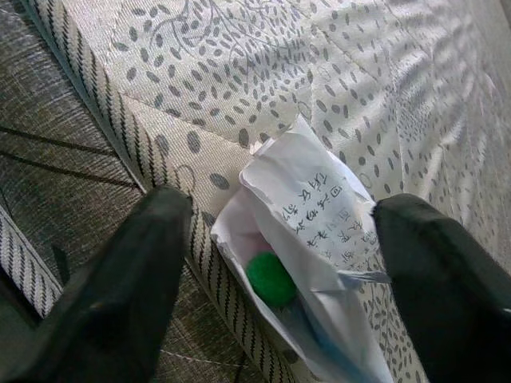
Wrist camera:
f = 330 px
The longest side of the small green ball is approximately 18 mm.
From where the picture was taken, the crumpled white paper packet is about 103 mm away.
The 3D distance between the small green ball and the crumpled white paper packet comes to 17 mm.
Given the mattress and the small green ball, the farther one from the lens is the mattress.
